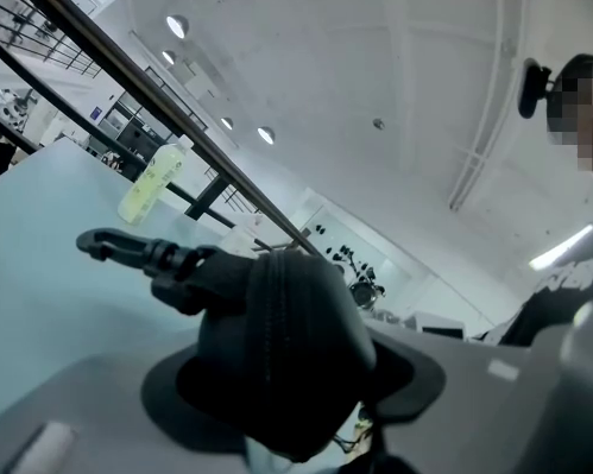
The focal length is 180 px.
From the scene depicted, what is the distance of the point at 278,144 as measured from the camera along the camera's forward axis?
541.4cm

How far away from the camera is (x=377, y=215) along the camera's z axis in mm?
3722

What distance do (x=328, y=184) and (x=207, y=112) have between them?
18.727 ft

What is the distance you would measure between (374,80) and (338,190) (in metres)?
2.571

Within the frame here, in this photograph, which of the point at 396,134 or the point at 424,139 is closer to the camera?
the point at 424,139

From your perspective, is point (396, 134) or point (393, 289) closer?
point (396, 134)

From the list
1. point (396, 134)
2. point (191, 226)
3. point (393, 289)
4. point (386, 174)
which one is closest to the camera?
point (191, 226)

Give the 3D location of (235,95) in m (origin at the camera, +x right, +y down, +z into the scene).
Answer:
(-1.852, -4.326, 4.444)

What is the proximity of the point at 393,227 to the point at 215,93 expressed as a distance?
6.482 meters

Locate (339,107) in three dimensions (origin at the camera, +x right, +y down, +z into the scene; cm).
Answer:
(85.8, -258.4, 304.6)

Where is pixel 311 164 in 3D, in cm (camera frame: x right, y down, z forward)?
(44.9, -209.7, 493.1)

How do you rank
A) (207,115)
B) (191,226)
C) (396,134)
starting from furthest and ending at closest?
(207,115) → (396,134) → (191,226)

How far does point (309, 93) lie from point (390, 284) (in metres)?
5.104

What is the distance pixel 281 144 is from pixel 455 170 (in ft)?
15.677

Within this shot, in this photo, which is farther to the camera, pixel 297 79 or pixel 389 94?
pixel 297 79

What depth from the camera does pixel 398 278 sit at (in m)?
4.498

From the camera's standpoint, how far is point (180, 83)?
3.894m

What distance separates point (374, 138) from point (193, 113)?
6.165 m

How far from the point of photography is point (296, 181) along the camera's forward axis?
5235mm

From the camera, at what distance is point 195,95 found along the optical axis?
14.106 ft

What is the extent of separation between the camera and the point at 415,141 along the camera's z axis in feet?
8.434

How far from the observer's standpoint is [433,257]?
301.7 cm

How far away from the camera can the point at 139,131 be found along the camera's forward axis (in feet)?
14.820
